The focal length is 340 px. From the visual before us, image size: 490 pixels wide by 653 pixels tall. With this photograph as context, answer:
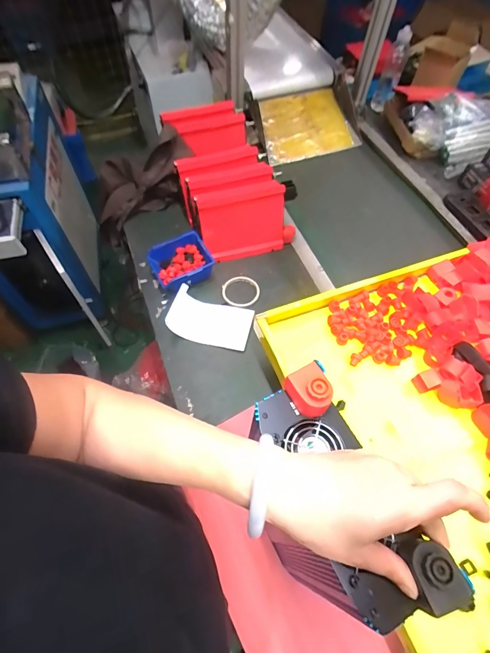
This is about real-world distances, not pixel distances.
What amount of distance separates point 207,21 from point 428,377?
3.941 feet

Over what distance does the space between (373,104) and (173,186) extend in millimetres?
743

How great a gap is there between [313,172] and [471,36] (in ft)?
1.920

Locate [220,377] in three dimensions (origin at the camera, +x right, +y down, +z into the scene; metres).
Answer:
(-0.052, 0.108, 0.714)

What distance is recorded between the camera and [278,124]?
1.042 meters

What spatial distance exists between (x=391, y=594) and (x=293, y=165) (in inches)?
41.71

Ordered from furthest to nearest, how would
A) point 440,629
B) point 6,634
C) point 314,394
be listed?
point 440,629, point 314,394, point 6,634

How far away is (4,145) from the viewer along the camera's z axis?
2.576 ft

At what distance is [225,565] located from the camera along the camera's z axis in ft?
1.781

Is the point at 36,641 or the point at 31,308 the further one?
the point at 31,308

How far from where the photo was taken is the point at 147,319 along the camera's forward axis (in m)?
1.485

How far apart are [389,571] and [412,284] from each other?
544 millimetres

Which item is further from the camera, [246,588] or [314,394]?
[246,588]

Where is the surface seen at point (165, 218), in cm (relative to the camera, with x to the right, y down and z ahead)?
(-21.2, -28.9, 90.9)

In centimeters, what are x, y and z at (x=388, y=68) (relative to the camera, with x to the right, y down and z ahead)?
(44.3, -79.6, 105.0)

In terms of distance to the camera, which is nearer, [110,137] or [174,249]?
[174,249]

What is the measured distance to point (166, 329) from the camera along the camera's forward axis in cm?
76.1

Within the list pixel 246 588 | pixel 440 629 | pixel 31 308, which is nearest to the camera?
pixel 440 629

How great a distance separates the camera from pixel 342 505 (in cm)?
23.4

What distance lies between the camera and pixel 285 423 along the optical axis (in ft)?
1.051

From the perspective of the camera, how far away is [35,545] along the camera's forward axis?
0.178m

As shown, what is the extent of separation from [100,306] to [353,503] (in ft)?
4.493

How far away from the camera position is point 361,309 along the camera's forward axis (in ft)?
2.079
